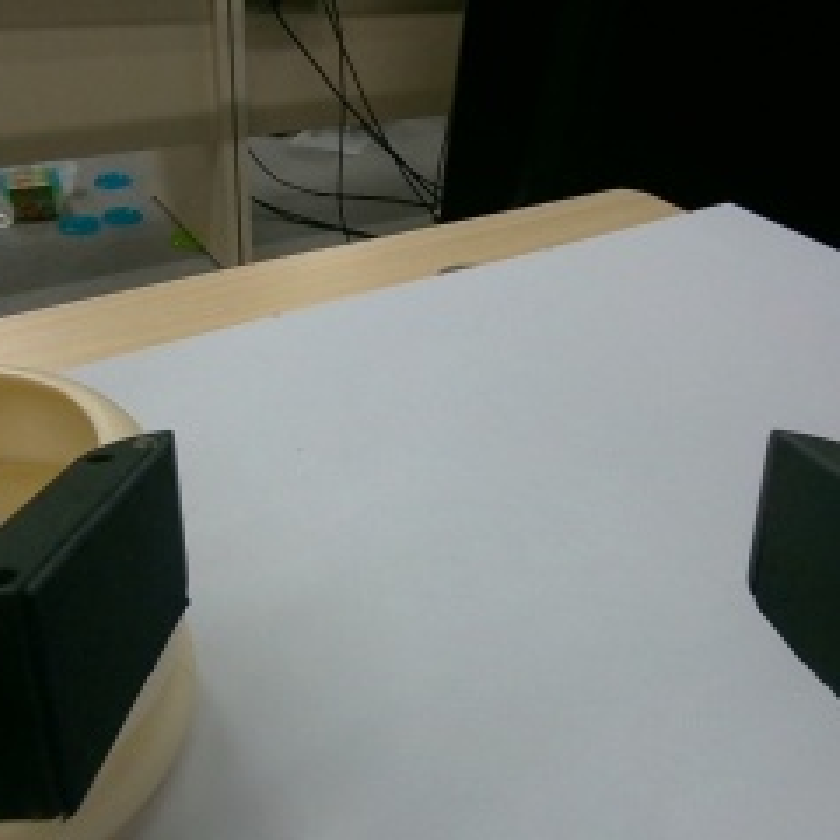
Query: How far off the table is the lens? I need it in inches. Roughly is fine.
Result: 9 inches.
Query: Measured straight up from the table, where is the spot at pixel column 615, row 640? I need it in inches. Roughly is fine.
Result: 0 inches.
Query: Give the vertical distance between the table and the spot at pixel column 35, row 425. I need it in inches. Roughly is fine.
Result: 3 inches.
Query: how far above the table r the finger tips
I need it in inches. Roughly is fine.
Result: 6 inches.
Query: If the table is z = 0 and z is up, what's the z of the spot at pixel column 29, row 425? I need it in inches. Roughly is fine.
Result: 3 inches.
